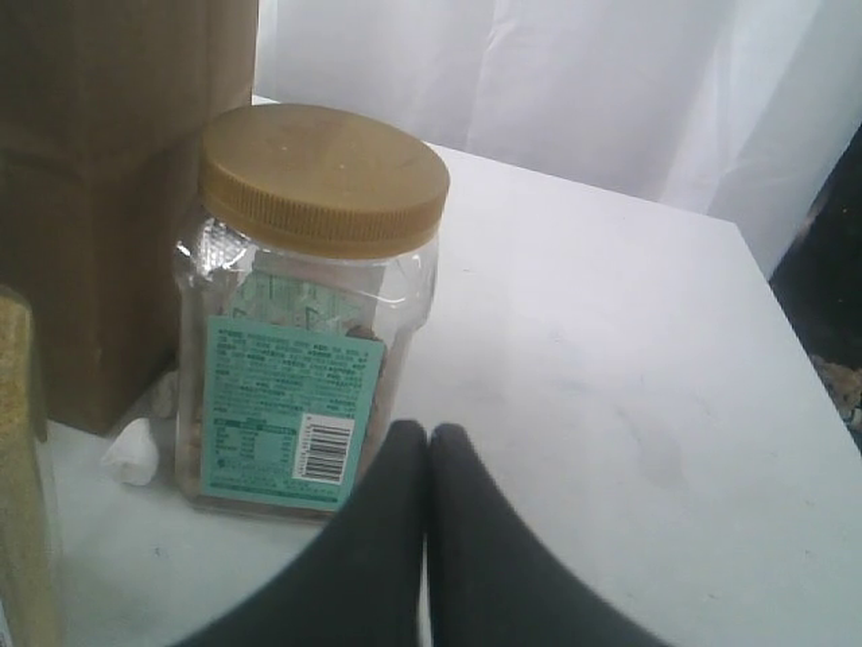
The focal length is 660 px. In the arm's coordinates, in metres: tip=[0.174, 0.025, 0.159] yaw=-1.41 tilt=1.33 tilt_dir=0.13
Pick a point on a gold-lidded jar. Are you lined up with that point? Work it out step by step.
Gold-lidded jar: pixel (311, 298)
Going straight down, the gripper lands: below the image
Error right in the image ≈ -0.034 m
Error up in the image ≈ 0.111 m
Image right, in the arm's axes = (cos(yaw), sin(yaw)) = (cos(-1.41), sin(-1.41)) = (0.160, -0.987)
Image up, in the arm's axes = (-sin(yaw), cos(yaw)) = (0.987, 0.160)
Move = error right × image right + error up × image up = -0.034 × (0.160, -0.987) + 0.111 × (0.987, 0.160) = (0.104, 0.051) m
Target = tip + move = (0.174, 0.025) + (0.104, 0.051) = (0.278, 0.076) m
Distance to move = √(0.104² + 0.051²) = 0.116 m
Lined up (within 0.02 m)? 0.116 ≥ 0.02, so no
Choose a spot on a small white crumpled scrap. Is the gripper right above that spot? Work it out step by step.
Small white crumpled scrap: pixel (136, 452)
Going straight down, the gripper lands: below the image
Error right in the image ≈ -0.105 m
Error up in the image ≈ 0.121 m
Image right, in the arm's axes = (cos(yaw), sin(yaw)) = (cos(-1.41), sin(-1.41)) = (0.160, -0.987)
Image up, in the arm's axes = (-sin(yaw), cos(yaw)) = (0.987, 0.160)
Move = error right × image right + error up × image up = -0.105 × (0.160, -0.987) + 0.121 × (0.987, 0.160) = (0.103, 0.123) m
Target = tip + move = (0.174, 0.025) + (0.103, 0.123) = (0.277, 0.148) m
Distance to move = √(0.103² + 0.123²) = 0.160 m
Lined up (within 0.02 m)? 0.160 ≥ 0.02, so no
